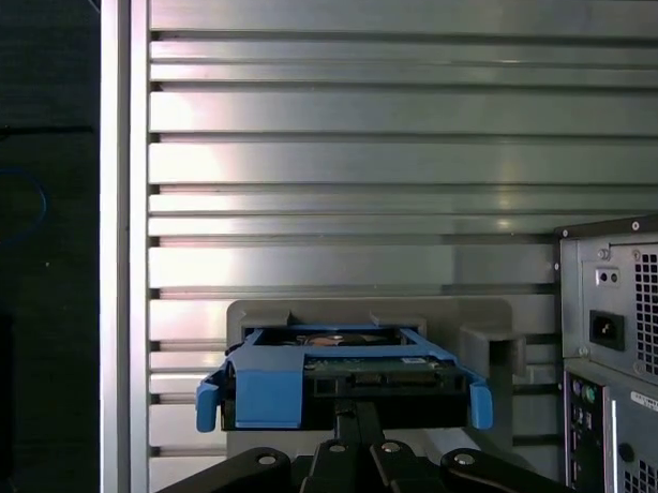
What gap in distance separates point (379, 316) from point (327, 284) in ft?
0.16

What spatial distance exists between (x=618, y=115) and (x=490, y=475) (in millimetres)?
350

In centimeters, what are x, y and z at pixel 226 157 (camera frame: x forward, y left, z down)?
(32.5, 7.8, -6.8)

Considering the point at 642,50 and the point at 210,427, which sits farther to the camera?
the point at 642,50

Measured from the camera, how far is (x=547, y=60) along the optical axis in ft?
1.11

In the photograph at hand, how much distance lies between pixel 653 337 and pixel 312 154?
0.26 metres

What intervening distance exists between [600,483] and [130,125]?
422 mm

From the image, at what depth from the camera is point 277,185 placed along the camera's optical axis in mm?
326

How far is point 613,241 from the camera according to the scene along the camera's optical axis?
0.938 feet

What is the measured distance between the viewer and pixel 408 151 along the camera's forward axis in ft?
1.08

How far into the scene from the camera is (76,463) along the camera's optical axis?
1.10 m

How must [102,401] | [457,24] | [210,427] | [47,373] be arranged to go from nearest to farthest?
[210,427] → [102,401] → [457,24] → [47,373]

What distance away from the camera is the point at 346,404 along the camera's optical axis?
155 mm

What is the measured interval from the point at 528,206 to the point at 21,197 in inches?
49.49

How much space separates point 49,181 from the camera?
1126 millimetres

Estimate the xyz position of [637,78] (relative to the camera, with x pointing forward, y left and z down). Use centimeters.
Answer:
(34.0, -25.0, -13.6)

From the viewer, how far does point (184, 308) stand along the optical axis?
12.59 inches

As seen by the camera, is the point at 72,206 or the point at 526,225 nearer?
the point at 526,225

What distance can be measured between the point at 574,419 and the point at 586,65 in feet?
0.91

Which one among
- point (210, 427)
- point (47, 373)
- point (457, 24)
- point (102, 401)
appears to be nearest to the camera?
point (210, 427)

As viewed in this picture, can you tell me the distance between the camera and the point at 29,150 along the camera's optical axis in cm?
112.9

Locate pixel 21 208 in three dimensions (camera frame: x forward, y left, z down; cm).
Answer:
(111.9, 81.5, -10.1)

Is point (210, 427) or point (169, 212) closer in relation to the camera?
point (210, 427)
